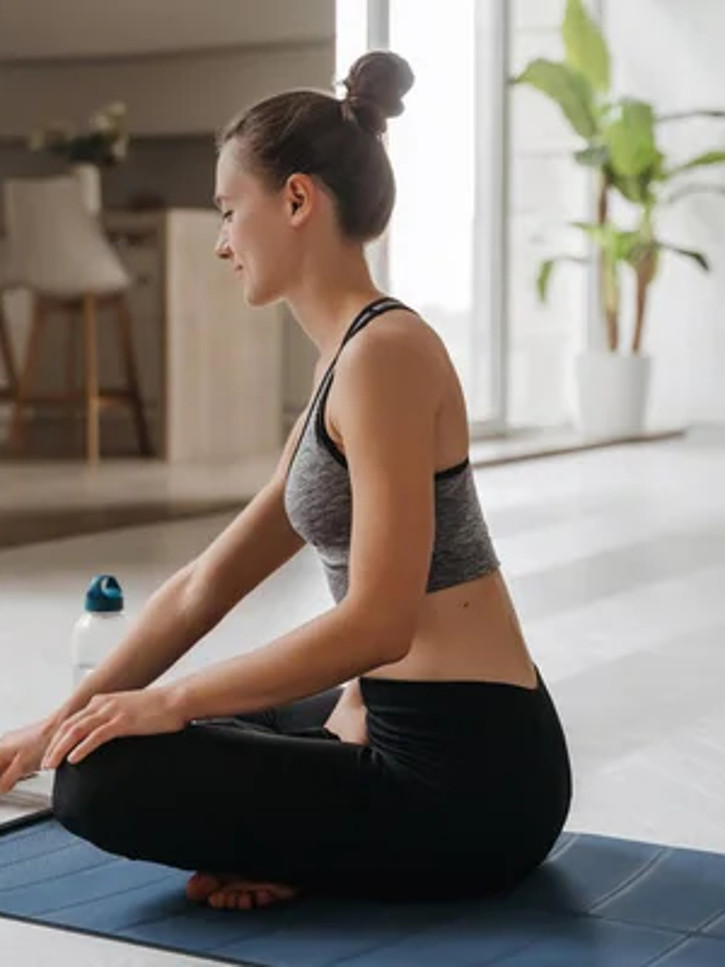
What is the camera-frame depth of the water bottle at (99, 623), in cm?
289.1
